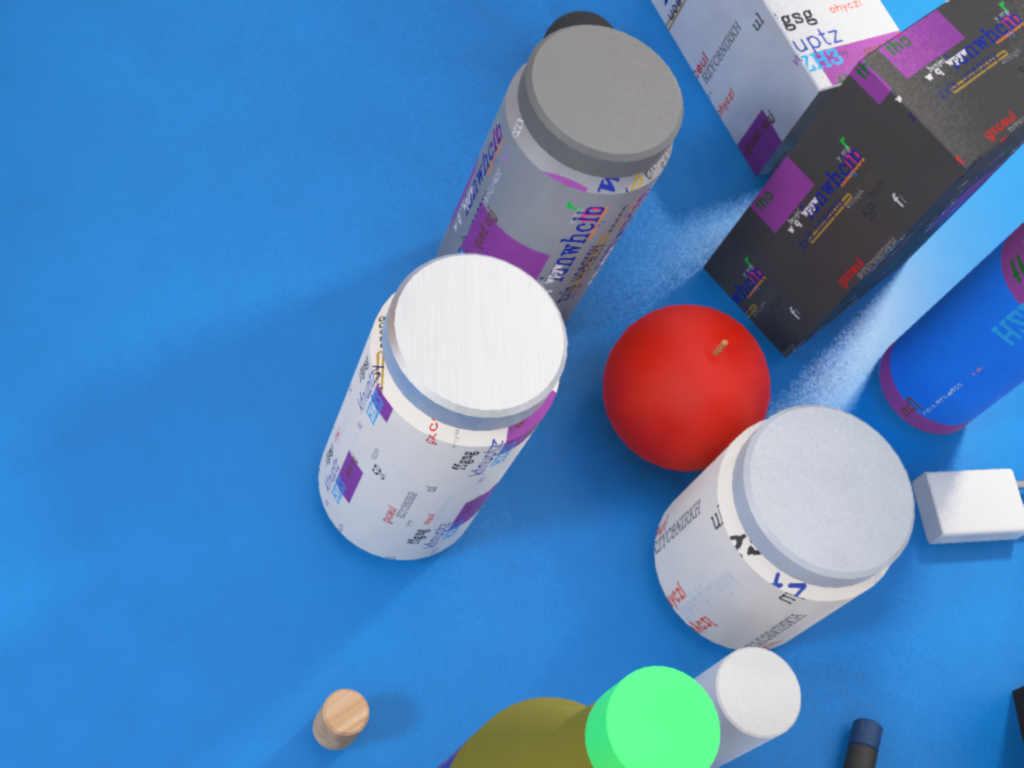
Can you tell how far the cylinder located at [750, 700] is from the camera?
551 mm
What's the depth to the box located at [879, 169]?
596 mm
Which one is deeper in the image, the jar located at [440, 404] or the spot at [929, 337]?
The spot at [929, 337]
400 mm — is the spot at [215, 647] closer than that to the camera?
No
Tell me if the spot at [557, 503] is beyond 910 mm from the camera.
No
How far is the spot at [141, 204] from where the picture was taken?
648 mm
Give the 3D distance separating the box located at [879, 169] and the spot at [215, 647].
329 mm
